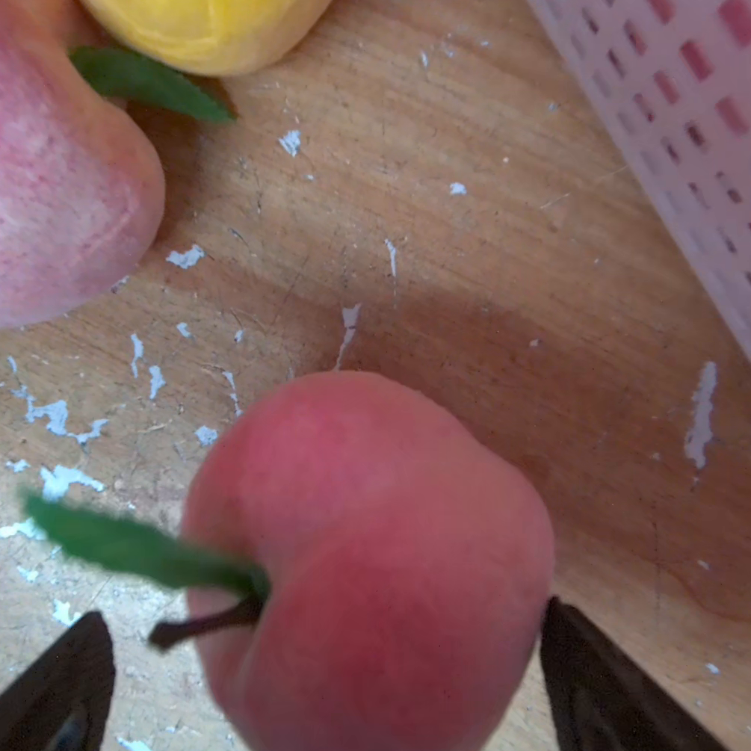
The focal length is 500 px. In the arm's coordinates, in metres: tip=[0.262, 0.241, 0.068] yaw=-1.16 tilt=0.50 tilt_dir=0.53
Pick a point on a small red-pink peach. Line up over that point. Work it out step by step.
Small red-pink peach: at (369, 581)
Spot straight below the gripper: (331, 637)
Error right in the picture: about 0.007 m
Error up in the picture: about 0.017 m
Picture right, in the arm's axes = (cos(yaw), sin(yaw)) = (cos(-1.16), sin(-1.16)) = (0.399, -0.917)
Picture up, in the arm's axes = (-sin(yaw), cos(yaw)) = (0.917, 0.399)
Move = error right * picture right + error up * picture up = 0.007 * (0.399, -0.917) + 0.017 * (0.917, 0.399) = (0.018, 0.000) m
New position = tip + move = (0.262, 0.241) + (0.018, 0.000) = (0.280, 0.241) m
Distance to move = sqrt(0.018^2 + 0.000^2) = 0.018 m
Already lined up (within 0.02 m)? 0.018 < 0.02, so yes
